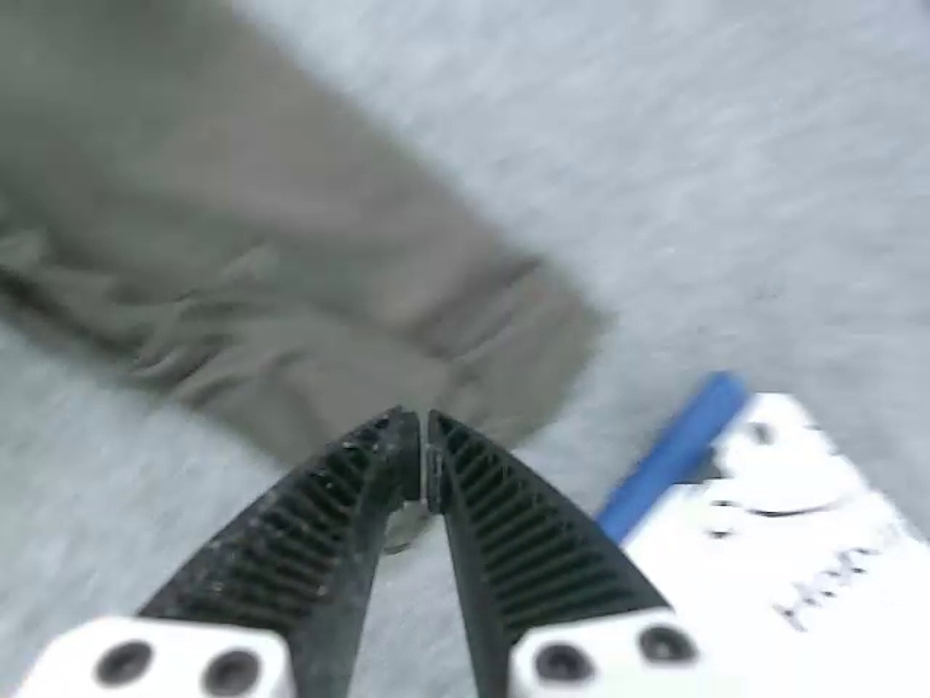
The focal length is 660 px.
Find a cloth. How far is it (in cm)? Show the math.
Pixel: (211, 218)
Edges: (154, 385), (347, 105)
Apparent size = sqrt((347 - 154)^2 + (385 - 105)^2) = 340 px
Real size ≈ 13.6 cm
Distance from the camera = focal length * real size / apparent size = 660 * 13.6 / 340 = 26.4 cm
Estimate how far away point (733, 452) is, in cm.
27.4
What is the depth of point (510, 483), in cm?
11.0
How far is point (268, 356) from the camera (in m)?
0.269
